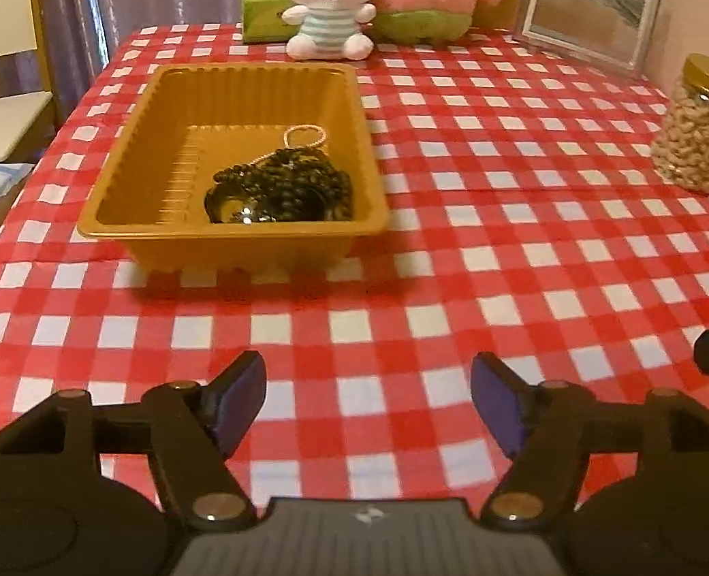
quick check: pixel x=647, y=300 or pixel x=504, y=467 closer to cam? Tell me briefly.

Pixel x=504, y=467.

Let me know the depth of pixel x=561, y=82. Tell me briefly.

About 0.657 meters from the camera.

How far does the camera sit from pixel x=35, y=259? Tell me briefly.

0.379 meters or so.

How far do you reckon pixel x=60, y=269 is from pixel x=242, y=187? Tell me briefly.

About 0.172 meters.

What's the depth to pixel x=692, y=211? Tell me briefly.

Close to 0.468 meters.

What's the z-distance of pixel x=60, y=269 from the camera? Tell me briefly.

Close to 0.374 meters.

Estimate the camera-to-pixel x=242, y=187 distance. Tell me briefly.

That's 0.407 meters.

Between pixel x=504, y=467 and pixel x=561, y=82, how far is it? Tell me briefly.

That's roughly 0.590 meters.

